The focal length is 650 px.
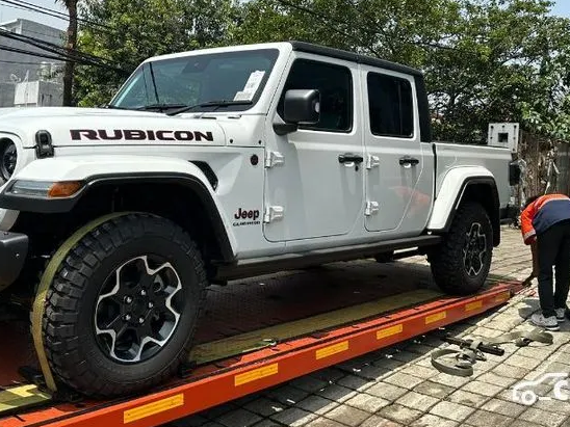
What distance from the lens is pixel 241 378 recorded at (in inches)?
133

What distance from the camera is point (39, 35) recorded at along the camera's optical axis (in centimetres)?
4011

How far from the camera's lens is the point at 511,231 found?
538 inches

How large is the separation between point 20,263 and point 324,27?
1599 cm

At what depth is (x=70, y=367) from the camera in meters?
2.70

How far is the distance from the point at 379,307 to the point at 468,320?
1264 millimetres

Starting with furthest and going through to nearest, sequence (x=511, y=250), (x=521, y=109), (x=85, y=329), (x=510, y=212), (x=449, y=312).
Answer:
(x=521, y=109)
(x=511, y=250)
(x=510, y=212)
(x=449, y=312)
(x=85, y=329)

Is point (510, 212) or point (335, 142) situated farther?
point (510, 212)

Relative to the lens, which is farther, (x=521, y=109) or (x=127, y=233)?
(x=521, y=109)

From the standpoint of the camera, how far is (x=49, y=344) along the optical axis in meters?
2.67

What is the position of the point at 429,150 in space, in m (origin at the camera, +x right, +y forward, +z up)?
(1.15, 5.25, 0.51)

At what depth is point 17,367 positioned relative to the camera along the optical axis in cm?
324

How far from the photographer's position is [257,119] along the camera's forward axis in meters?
3.62

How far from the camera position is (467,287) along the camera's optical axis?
5715 millimetres

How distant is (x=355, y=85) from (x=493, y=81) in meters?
15.2

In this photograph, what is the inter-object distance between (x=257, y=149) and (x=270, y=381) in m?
1.26

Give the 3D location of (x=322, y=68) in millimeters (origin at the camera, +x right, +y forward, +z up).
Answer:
(250, 4259, 958)

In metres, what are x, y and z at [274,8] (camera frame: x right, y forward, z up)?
(-0.32, 18.89, 6.02)

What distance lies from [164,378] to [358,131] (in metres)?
2.17

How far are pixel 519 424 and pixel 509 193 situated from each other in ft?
9.80

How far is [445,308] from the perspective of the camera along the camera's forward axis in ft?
16.9

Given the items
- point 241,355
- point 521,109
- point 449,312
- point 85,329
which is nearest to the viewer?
point 85,329
